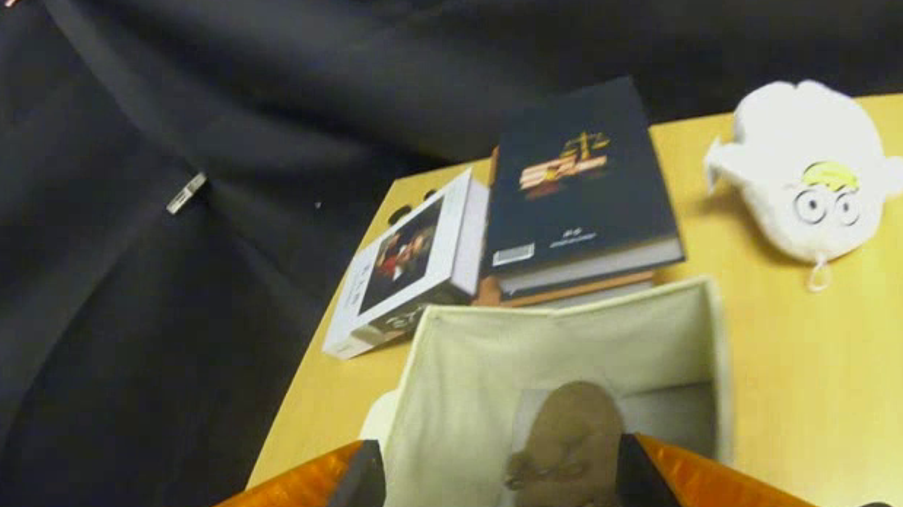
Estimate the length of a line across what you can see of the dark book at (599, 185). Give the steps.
True span ≈ 16.4 cm
Opposite edges: (488, 218), (660, 168)
Span in the image = sqrt((660 - 488)^2 + (218 - 168)^2) = 179 px
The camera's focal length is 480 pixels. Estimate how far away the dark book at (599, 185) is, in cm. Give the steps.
Distance = focal length * true span / span in the image = 480 * 16.4 / 179 = 44.0 cm
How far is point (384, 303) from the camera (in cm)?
50.2
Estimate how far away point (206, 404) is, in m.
0.789
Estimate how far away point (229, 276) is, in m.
0.878
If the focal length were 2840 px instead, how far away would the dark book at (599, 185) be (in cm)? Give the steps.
Distance = focal length * true span / span in the image = 2840 * 16.4 / 179 = 260.2 cm
